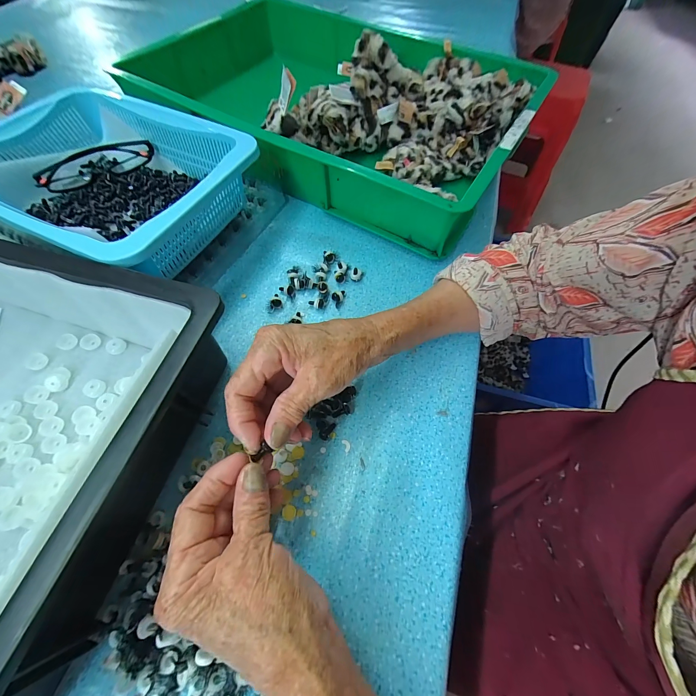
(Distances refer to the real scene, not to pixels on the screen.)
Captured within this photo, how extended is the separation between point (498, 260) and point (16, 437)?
1.481 feet

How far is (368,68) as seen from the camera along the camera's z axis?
39.8 cm

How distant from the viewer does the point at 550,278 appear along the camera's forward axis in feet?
0.857

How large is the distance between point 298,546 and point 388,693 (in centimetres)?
10.2

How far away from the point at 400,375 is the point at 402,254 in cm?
16.6

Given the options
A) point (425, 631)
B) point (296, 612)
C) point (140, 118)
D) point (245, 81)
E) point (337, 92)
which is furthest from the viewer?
point (245, 81)

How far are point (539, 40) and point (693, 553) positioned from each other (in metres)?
2.381

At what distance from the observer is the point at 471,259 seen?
0.926 ft

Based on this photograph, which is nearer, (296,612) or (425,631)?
(296,612)

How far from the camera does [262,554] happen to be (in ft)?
0.534

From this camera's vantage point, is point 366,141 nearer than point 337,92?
No

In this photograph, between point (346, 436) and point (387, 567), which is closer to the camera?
point (387, 567)

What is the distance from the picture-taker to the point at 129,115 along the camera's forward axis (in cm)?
35.7

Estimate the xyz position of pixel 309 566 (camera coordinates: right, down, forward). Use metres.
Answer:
(-0.029, 0.163, 0.222)

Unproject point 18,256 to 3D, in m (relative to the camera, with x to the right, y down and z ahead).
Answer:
(-0.268, -0.074, 0.242)

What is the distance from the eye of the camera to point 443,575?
8.82 inches

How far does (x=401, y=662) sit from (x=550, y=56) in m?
2.621

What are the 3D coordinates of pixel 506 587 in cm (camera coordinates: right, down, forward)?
(18.2, 27.5, 34.2)

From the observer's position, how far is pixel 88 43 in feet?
1.986

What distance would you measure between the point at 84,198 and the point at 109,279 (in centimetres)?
20.9

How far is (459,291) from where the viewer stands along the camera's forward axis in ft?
0.885

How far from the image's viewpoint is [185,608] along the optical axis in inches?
5.95

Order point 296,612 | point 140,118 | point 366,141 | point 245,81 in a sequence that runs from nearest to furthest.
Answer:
1. point 296,612
2. point 140,118
3. point 366,141
4. point 245,81
